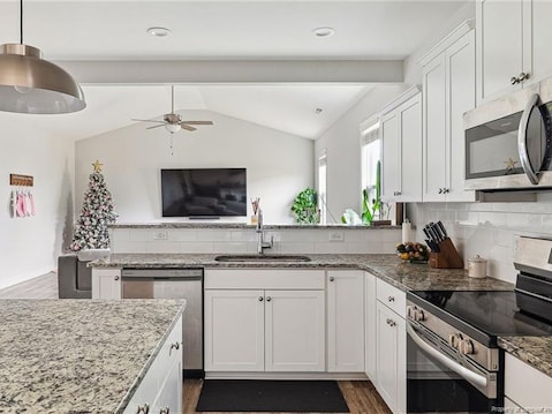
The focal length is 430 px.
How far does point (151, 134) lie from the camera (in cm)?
890

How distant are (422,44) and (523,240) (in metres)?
1.88

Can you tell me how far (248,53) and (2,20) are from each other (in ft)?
5.81

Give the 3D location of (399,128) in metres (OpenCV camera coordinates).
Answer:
(0.87, -0.55, 3.10)

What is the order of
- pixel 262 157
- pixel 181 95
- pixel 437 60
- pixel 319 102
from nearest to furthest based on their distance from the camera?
pixel 437 60 → pixel 319 102 → pixel 181 95 → pixel 262 157

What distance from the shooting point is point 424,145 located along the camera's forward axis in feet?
8.80

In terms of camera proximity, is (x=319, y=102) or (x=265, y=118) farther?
(x=265, y=118)

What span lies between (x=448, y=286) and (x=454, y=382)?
0.68 meters

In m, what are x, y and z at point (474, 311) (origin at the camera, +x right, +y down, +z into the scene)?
(0.75, 0.40, 1.69)

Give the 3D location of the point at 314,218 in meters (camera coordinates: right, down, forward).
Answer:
(0.74, 0.23, 8.51)

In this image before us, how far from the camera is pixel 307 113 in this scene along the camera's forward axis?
6992 mm

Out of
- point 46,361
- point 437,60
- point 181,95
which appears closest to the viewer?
point 46,361

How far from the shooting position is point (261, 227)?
350 centimetres

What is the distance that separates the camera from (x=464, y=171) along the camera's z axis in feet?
6.92

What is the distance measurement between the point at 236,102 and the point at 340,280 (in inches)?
204

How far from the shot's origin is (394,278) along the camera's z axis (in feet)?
7.97

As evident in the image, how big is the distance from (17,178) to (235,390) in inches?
221

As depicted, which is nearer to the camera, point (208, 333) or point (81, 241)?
point (208, 333)

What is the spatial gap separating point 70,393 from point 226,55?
10.3ft

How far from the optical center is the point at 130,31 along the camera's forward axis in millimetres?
2996

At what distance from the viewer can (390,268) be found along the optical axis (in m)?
2.83

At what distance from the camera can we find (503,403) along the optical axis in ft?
4.51

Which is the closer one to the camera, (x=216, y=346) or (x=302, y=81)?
(x=216, y=346)
